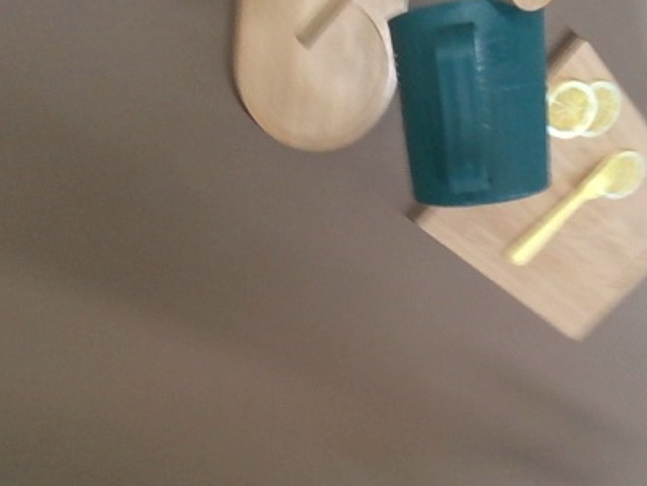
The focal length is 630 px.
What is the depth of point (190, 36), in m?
0.477
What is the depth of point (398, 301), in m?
0.708
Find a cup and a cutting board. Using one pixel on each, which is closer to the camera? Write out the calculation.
Cup: at (469, 53), depth ≈ 27.7 cm
Cutting board: at (609, 247), depth ≈ 75.9 cm
Comparison: 27.7 < 75.9
Closer: cup
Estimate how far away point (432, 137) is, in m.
0.301
